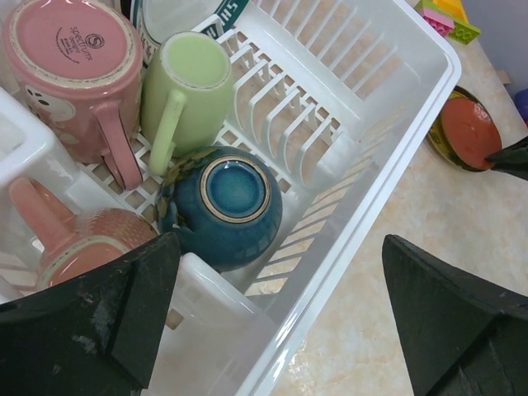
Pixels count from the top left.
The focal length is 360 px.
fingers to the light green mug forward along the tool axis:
16.5 cm
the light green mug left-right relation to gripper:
Left
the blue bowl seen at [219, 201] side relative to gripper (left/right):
Left
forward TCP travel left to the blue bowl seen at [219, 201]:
10.6 cm
